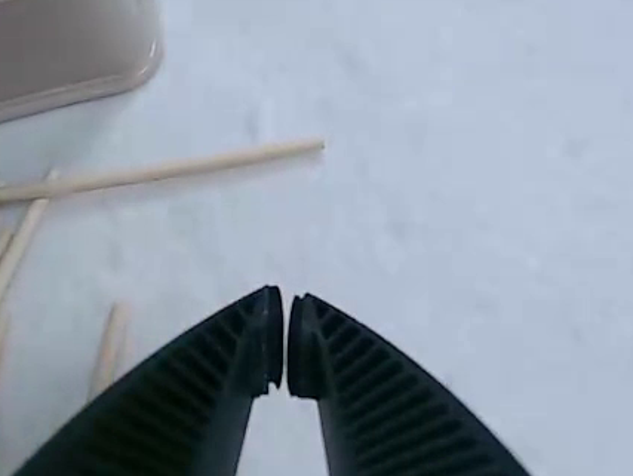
Estimate depth: the single chopstick @ (104, 180).
[A] 16.8 centimeters
[B] 36.2 centimeters
[C] 24.6 centimeters
[D] 53.2 centimeters
Answer:
[C]
Taking depth into account, what's the distance between point (24, 298) and the single chopstick @ (104, 180)?
[A] 11.1 centimeters
[B] 16.6 centimeters
[C] 7.4 centimeters
[D] 5.0 centimeters
Answer:
[D]
In this photo, does point (519, 260) lie less than 33 centimeters from the point the shot was taken from?
[A] Yes
[B] No
Answer:
[A]
